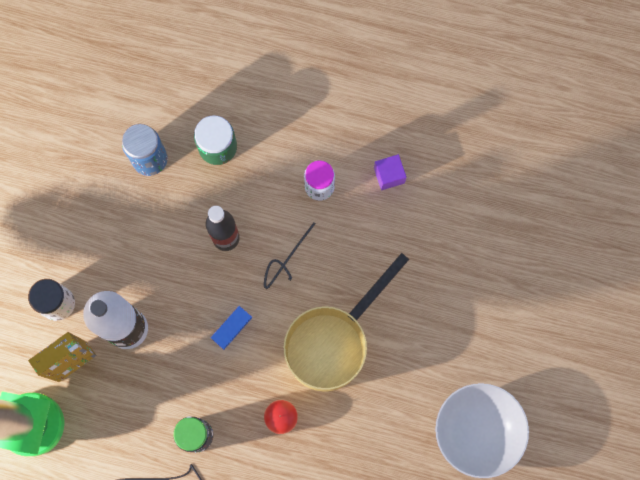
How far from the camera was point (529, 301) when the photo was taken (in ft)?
7.51

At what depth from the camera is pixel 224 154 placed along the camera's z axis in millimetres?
2286

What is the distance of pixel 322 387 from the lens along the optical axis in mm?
2248

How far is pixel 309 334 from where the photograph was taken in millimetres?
2271

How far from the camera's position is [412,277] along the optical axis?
2301 mm

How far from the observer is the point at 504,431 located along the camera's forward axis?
87.55 inches

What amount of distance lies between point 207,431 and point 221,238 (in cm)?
39.1

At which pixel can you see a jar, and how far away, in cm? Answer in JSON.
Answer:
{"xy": [319, 180], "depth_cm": 223.7}

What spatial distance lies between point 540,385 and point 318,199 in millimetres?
619

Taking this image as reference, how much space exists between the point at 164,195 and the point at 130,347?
34.2cm

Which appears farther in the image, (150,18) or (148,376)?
(150,18)

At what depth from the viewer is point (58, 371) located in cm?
216.4

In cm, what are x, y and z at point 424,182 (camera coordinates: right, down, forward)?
(23.0, -12.7, 234.5)

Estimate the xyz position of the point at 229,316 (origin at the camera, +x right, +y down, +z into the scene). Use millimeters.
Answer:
(-192, 163, 2262)

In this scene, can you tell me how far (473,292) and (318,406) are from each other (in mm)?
413

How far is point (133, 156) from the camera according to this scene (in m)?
2.21

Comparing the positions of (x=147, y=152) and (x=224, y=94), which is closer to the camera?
(x=147, y=152)
